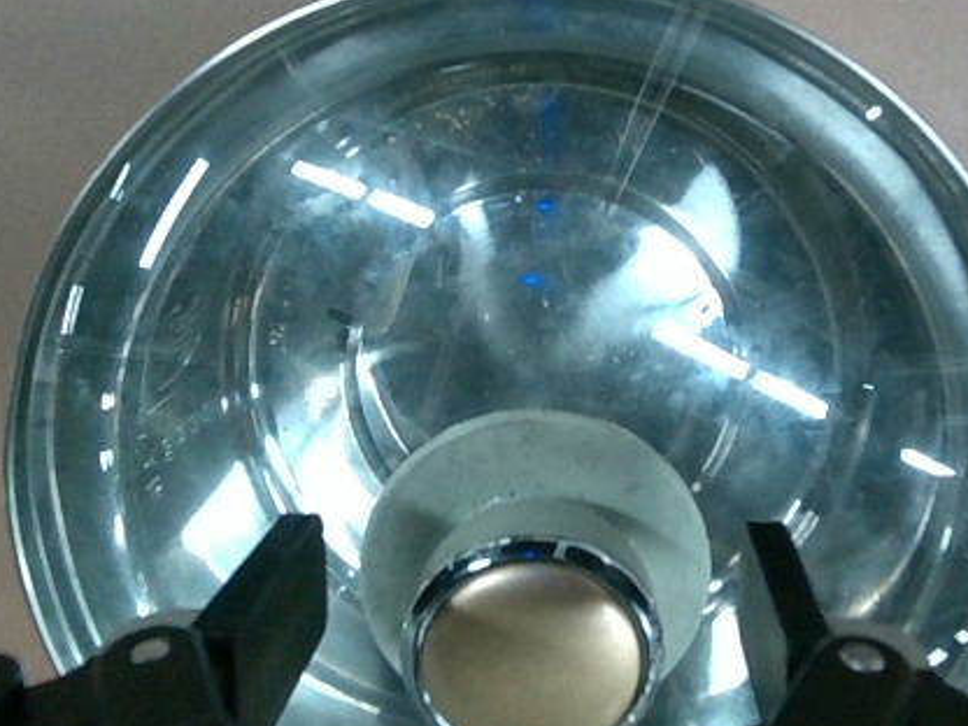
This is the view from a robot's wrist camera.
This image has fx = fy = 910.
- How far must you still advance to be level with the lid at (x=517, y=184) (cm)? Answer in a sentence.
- That'd be 5.4 cm.
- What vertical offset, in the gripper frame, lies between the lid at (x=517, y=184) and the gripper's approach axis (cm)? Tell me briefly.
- A correction of 7.1 cm up.
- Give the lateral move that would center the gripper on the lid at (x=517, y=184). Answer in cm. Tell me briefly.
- Something like 0.6 cm to the left.
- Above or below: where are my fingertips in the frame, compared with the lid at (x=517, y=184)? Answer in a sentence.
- The fingertips appear below the lid at (x=517, y=184) in the frame.
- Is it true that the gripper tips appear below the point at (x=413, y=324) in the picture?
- Yes.
